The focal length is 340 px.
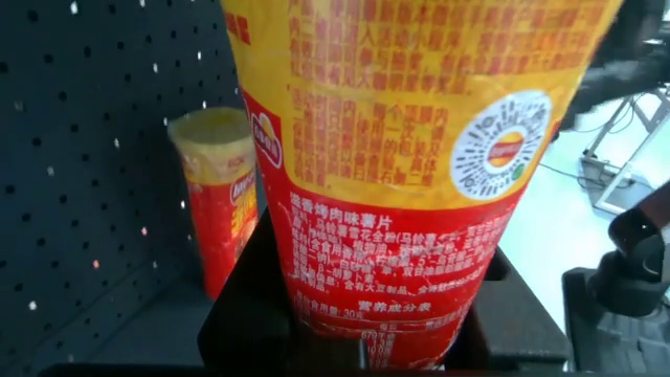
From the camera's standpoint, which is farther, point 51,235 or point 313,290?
point 51,235

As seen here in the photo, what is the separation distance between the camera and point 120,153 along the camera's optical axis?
28.9 centimetres

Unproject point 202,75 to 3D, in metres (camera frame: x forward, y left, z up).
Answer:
(0.343, 0.132, 0.115)

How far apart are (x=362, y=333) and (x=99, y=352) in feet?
1.19

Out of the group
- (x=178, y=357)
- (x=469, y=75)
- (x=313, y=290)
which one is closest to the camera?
(x=469, y=75)

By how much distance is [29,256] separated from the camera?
0.819 feet

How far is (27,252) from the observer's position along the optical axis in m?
0.25

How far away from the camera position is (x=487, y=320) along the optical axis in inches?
2.74

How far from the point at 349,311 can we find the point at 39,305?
31.5cm

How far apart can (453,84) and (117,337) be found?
1.318ft

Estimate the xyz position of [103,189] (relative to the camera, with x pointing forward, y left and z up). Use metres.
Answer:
(0.285, 0.193, 0.002)

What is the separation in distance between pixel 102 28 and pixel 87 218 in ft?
0.49

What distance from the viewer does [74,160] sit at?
25.8 cm

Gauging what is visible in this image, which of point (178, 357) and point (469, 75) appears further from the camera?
point (178, 357)

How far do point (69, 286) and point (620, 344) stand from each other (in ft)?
1.99

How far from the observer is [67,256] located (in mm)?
274

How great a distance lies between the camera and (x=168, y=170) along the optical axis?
1.116 ft

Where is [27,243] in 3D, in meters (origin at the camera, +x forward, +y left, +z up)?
(0.246, 0.222, -0.038)

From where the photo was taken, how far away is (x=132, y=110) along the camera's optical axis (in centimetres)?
28.8

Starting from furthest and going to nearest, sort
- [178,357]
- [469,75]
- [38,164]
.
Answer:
[178,357] → [38,164] → [469,75]

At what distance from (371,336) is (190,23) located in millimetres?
335

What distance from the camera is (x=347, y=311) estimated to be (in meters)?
0.07

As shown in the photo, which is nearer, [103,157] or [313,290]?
[313,290]
